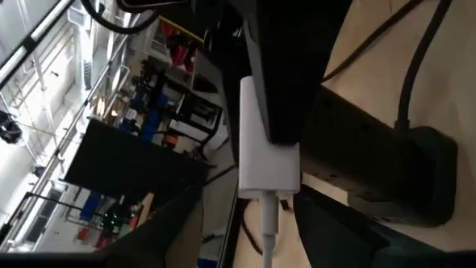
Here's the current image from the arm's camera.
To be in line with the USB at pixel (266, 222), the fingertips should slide 0.5cm to the right.
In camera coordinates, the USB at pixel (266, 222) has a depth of 9.6cm.
